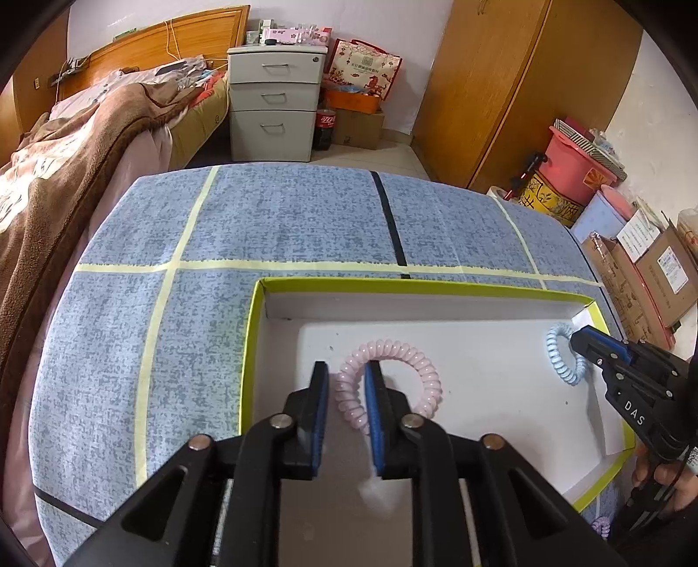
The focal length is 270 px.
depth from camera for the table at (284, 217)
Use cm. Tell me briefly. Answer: Around 18.7 cm.
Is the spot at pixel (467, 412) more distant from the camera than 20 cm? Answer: no
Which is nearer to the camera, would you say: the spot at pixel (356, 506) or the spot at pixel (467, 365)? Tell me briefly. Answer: I'd say the spot at pixel (356, 506).
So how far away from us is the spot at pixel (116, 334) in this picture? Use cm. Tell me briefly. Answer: Around 11.5 cm.
